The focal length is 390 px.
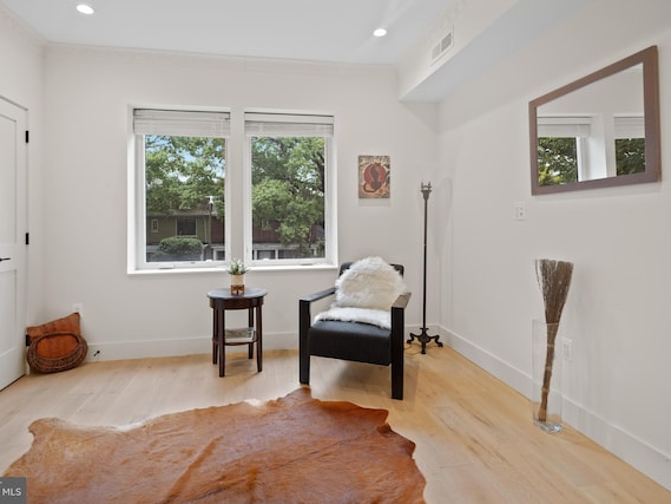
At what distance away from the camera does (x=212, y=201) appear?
11.9 feet

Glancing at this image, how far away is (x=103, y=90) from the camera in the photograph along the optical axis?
318cm

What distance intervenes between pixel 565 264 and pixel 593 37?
1214 mm

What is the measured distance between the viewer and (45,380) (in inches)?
111

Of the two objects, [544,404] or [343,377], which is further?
[343,377]

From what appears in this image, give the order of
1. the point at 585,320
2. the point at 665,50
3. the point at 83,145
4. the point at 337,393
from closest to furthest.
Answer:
the point at 665,50, the point at 585,320, the point at 337,393, the point at 83,145

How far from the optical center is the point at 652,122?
1782 millimetres

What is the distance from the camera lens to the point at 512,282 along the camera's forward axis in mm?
2811

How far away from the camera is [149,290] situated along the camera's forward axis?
3.32 meters

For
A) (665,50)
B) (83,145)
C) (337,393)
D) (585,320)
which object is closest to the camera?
(665,50)

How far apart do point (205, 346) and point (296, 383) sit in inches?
42.7

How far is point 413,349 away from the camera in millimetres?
3577

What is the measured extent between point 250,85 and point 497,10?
2078 mm

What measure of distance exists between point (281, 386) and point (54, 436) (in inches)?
52.4

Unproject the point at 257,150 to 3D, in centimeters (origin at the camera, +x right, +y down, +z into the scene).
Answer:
(-76, -99, 374)

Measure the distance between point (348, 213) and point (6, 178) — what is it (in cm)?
267

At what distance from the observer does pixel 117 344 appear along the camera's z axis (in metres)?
3.26

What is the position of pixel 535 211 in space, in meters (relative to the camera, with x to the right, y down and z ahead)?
(1.30, -0.26, 2.56)

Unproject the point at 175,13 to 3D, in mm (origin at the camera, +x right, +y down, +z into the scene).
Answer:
(-1129, -1672, 2681)

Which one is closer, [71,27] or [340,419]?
[340,419]

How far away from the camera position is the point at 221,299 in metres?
2.89

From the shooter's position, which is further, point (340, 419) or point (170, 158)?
point (170, 158)

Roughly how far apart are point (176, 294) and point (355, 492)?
2375mm
